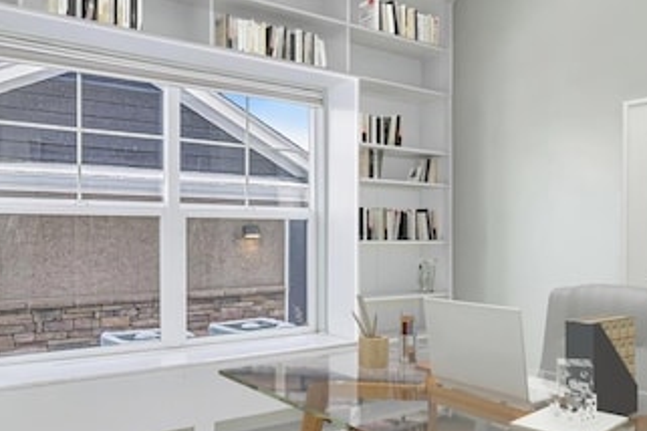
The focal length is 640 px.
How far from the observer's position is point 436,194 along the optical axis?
4328 millimetres

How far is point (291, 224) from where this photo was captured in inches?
162

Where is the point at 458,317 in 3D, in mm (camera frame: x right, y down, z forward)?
(401, 302, 1873)

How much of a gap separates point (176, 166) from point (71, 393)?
4.39ft

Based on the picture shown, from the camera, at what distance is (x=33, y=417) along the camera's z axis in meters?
2.77

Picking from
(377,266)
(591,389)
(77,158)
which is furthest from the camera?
(377,266)

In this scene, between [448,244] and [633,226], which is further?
[448,244]

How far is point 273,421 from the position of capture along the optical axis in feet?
12.5

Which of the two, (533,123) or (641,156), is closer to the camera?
(641,156)

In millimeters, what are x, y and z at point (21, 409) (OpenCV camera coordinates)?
(-1268, 821, 2745)

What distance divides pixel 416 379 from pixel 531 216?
2008 millimetres

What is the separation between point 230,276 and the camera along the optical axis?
3857 mm

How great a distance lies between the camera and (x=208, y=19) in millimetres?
3327

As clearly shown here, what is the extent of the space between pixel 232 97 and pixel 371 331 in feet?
6.56

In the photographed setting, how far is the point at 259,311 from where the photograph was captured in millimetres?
3954

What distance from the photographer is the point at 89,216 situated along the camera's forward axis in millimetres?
3396

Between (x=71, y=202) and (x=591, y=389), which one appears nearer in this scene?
(x=591, y=389)

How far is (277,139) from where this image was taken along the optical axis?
4.05 m

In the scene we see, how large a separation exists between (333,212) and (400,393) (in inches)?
83.9

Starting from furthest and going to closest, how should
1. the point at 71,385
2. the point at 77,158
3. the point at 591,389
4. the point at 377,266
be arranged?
1. the point at 377,266
2. the point at 77,158
3. the point at 71,385
4. the point at 591,389

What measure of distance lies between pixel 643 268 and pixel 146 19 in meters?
2.86

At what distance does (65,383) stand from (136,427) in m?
0.40

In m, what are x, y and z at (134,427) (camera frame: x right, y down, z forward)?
(-0.88, 0.99, 3.01)
